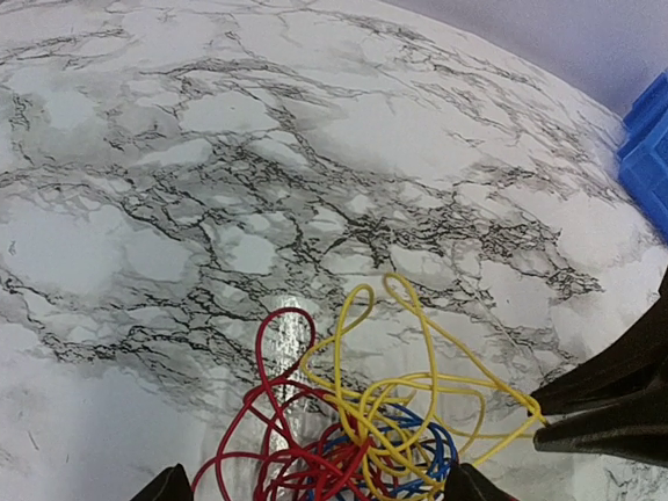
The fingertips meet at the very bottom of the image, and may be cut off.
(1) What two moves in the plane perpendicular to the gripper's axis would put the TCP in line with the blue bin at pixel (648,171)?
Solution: 32.9 cm to the right, 7.5 cm up.
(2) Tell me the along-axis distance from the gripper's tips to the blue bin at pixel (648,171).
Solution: 24.0 cm.
